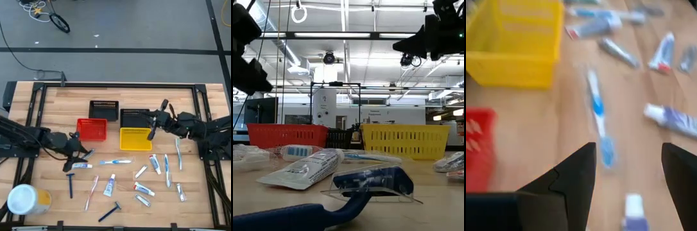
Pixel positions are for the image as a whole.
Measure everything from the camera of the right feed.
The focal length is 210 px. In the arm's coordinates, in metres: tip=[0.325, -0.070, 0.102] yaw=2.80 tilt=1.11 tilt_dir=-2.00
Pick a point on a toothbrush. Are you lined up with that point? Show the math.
Toothbrush: at (598, 115)
Where the gripper would land if lowered vertically: (602, 220)
Gap right in the picture: about -0.010 m
Gap up in the picture: about 0.118 m
Picture right, in the arm's axes = (cos(yaw), sin(yaw)) = (cos(2.80), sin(2.80)) = (-0.942, 0.335)
Picture up, in the arm's axes = (-sin(yaw), cos(yaw)) = (-0.335, -0.942)
Move = gap right * picture right + gap up * picture up = -0.010 * (-0.942, 0.335) + 0.118 * (-0.335, -0.942) = (-0.030, -0.115) m
Goal = tip + move = (0.325, -0.070) + (-0.030, -0.115) = (0.295, -0.185) m
Length of the move = sqrt((-0.030)^2 + (-0.115)^2) = 0.119 m
Lined up (within 0.02 m)? 0.119 >= 0.02, so no
